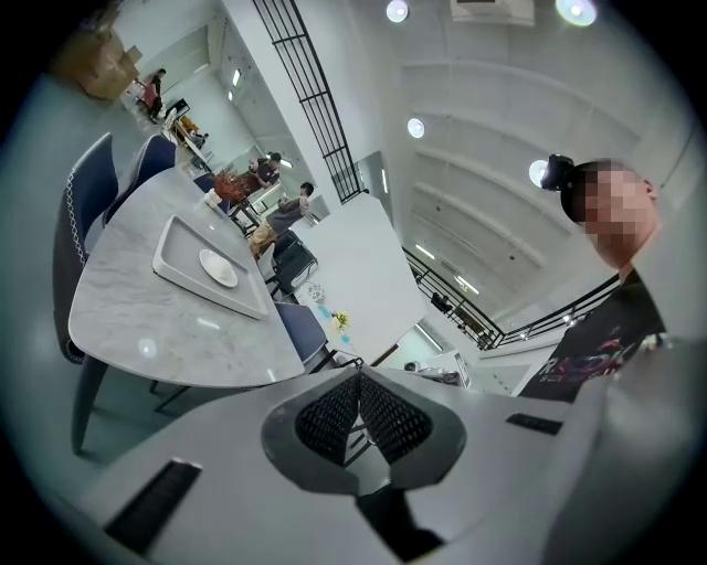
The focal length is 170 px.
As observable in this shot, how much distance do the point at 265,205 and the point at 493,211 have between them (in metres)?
6.692

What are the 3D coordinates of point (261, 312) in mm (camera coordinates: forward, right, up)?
(496, -307, -93)

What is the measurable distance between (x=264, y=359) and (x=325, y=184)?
4649mm

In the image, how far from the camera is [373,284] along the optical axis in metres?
3.289

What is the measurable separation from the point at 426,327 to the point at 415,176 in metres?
4.804

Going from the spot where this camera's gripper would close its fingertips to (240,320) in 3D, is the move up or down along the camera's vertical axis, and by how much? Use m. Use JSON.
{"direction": "down", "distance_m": 0.049}

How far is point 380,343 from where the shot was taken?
282.3 centimetres

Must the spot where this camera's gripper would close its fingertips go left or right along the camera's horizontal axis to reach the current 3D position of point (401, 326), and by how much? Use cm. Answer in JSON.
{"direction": "right", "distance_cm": 81.1}

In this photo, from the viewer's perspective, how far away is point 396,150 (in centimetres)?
416.9

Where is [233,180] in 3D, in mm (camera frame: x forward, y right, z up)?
(700, -663, 564)

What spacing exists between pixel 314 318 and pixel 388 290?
96.60 inches

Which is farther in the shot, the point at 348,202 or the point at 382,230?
the point at 348,202

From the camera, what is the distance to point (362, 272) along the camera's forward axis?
134.72 inches

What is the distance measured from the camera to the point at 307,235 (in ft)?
13.327

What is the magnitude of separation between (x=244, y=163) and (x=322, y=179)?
3.238 meters

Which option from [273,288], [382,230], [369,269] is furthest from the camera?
[382,230]

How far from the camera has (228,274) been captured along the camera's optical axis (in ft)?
1.577

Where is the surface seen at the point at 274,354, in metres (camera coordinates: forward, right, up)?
(0.446, -0.242, -0.210)

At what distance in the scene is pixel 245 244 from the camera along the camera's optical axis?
914 millimetres

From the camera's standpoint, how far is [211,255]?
1.463ft

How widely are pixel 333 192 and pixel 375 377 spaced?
4.990 meters

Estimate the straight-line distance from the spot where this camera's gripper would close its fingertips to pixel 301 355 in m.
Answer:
0.688

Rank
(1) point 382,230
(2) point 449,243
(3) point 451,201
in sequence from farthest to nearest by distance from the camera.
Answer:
(2) point 449,243 > (3) point 451,201 > (1) point 382,230

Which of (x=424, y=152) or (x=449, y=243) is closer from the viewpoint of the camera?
(x=424, y=152)

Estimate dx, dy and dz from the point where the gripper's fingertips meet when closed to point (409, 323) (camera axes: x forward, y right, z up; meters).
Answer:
(2.801, 0.953, -0.666)

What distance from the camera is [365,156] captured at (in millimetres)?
4099
